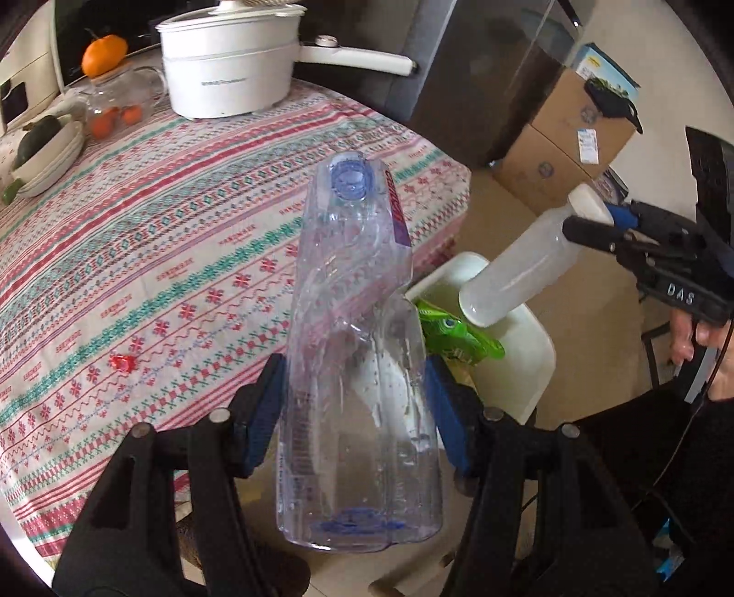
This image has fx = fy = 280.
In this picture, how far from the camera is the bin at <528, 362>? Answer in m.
about 0.369 meters
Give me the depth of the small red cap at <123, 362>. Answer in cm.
about 16.9 centimeters
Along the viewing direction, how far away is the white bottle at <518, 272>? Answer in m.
about 0.197 meters
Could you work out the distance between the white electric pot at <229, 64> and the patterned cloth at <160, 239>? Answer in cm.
about 24.9 centimeters
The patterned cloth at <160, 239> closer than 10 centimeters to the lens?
no
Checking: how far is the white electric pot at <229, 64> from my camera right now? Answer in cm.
about 25.6 centimeters
